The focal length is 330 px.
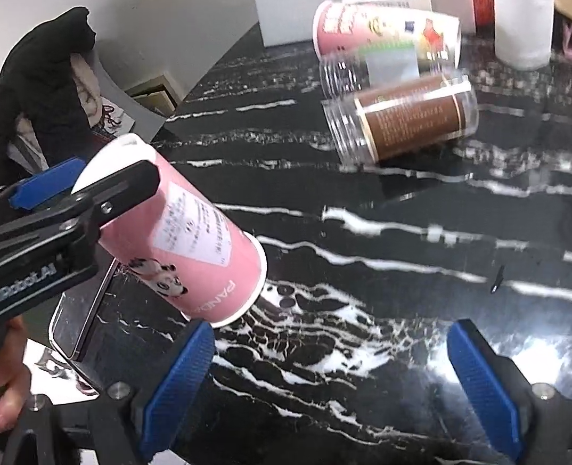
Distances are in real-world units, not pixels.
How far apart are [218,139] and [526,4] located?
0.39 meters

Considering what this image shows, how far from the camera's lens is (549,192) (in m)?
0.19

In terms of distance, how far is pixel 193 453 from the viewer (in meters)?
0.19

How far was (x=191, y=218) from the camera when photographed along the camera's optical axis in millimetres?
189

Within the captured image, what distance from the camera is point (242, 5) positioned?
0.65 meters

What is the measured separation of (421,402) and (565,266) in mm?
133

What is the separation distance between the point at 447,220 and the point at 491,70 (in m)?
0.22

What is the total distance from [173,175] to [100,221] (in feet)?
0.24

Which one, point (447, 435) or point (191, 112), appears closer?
point (447, 435)

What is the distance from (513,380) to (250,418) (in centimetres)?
17.6

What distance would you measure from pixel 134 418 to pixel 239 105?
412 millimetres

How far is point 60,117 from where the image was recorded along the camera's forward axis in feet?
2.29

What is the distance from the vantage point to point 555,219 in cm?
17.8

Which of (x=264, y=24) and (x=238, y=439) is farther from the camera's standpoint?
(x=264, y=24)

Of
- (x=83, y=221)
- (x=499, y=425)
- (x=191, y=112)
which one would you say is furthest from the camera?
(x=191, y=112)

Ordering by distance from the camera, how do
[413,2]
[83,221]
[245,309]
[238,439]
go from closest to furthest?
[83,221]
[238,439]
[245,309]
[413,2]

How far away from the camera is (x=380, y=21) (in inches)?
11.43

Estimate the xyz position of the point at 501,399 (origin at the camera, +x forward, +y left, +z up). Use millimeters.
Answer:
(63, -54, -44)

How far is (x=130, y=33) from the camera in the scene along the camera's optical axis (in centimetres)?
83.0

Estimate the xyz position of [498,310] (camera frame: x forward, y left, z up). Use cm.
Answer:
(16.8, -13.0, -5.0)

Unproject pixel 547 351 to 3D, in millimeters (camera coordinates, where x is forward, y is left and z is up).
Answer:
(140, -154, -73)

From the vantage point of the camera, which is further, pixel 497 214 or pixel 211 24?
pixel 211 24

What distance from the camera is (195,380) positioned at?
97 mm
